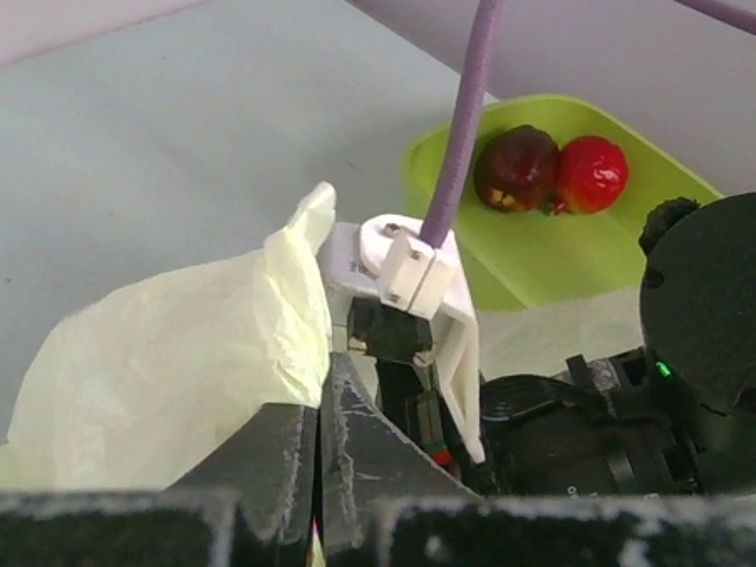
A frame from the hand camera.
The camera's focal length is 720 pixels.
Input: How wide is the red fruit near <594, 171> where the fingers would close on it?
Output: 0.069 meters.
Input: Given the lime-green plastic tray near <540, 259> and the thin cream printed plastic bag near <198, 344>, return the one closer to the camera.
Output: The thin cream printed plastic bag.
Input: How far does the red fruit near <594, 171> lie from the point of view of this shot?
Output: 0.687 meters.
